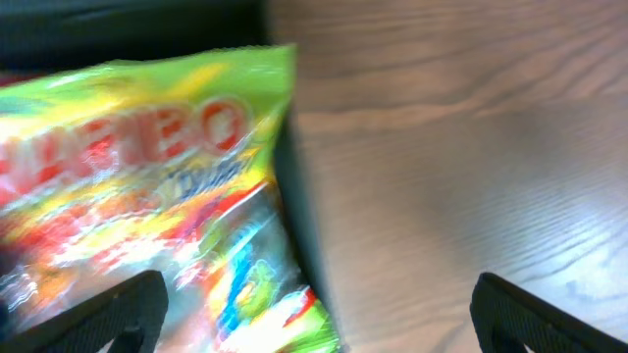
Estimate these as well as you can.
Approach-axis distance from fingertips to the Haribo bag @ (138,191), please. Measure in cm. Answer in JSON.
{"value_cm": 4.0}
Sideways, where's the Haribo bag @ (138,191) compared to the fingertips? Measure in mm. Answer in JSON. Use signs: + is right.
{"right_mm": -70}
